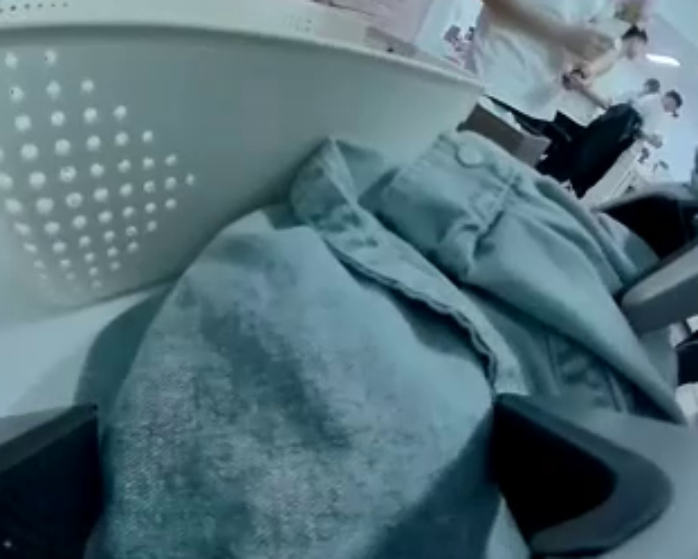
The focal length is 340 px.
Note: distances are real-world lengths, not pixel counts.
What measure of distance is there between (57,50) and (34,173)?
44mm

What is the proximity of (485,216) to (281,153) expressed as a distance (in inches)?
4.23

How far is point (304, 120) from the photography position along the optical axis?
0.15 metres

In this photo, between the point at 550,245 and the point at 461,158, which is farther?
the point at 461,158

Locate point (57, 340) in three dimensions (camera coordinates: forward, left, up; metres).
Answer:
(0.126, 0.137, -0.032)

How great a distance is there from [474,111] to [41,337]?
1.873ft

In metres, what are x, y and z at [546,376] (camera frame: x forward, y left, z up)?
(0.131, -0.082, -0.041)

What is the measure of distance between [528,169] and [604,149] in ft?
6.87

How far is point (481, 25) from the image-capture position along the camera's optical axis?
0.79 meters

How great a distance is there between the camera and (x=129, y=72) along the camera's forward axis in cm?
8.1

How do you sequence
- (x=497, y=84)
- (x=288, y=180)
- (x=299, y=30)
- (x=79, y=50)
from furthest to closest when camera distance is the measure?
(x=497, y=84) > (x=299, y=30) > (x=288, y=180) > (x=79, y=50)

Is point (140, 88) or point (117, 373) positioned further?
point (117, 373)

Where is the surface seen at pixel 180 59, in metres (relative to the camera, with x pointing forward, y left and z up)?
(0.089, 0.055, 0.073)

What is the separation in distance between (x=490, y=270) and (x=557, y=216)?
0.212 ft

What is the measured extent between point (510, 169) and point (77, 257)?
0.23 m

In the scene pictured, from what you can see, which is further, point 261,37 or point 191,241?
point 191,241

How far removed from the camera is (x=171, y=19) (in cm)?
7.7

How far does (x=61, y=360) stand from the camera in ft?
0.40

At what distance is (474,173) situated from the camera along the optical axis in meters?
0.18

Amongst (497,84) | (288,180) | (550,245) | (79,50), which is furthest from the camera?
(497,84)

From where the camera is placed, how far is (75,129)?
82 millimetres

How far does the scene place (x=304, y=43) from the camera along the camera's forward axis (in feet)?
0.38

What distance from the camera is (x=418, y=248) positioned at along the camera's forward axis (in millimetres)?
164
